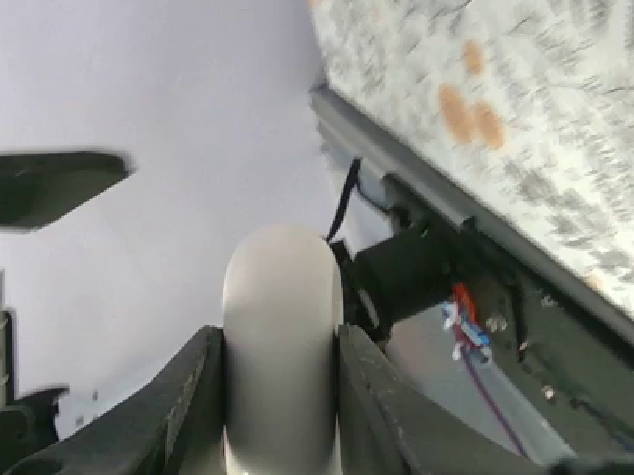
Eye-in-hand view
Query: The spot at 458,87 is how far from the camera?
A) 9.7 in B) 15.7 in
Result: B)
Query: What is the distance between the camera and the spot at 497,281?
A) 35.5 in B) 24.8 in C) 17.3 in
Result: C)
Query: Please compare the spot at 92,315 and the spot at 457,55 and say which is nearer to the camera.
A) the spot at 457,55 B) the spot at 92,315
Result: A)
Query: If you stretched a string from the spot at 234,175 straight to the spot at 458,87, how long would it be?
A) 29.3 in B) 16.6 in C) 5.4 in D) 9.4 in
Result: B)
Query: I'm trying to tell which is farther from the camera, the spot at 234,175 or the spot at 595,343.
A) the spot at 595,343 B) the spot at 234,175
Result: B)
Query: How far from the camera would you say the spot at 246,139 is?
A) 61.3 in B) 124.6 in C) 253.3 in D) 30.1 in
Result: D)
